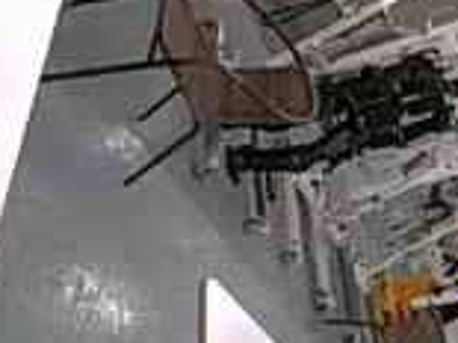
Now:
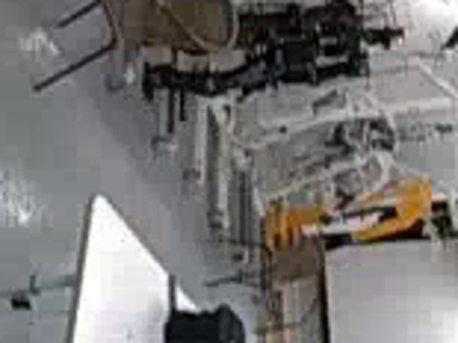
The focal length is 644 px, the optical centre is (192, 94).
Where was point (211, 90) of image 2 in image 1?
[296, 165]
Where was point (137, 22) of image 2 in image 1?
[217, 104]
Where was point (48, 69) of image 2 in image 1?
[135, 163]
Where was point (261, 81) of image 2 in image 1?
[346, 149]
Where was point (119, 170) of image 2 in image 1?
[216, 257]
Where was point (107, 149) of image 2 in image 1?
[201, 237]
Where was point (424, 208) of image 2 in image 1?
out of view
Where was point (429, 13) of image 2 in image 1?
out of view
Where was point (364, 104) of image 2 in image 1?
out of view
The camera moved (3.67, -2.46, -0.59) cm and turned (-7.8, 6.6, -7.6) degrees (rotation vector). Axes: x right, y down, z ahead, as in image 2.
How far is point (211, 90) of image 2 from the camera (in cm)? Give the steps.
In image 1: (296, 165)
Lens distortion: small
Without the rotation = (296, 165) rotated by (7.8, -6.6, 7.6) degrees = (216, 85)
Disparity in x = 216 − 211 = 5 px, too small to triangulate
Depth ≈ 351.1 cm
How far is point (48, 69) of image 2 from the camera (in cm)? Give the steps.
In image 1: (135, 163)
Lens distortion: small
Without the rotation = (135, 163) rotated by (7.8, -6.6, 7.6) degrees = (57, 62)
Disparity in x = 57 − 48 = 9 px, too small to triangulate
Depth ≈ 257.2 cm
